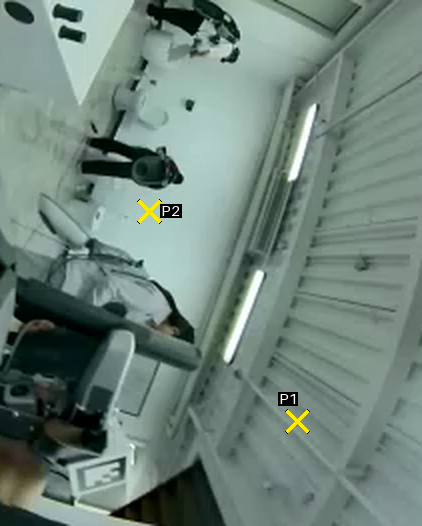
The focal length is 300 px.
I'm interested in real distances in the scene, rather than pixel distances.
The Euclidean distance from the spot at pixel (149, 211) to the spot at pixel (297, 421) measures 3.40 m.
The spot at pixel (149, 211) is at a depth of 4.45 m.
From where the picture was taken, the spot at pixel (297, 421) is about 2.49 m away.
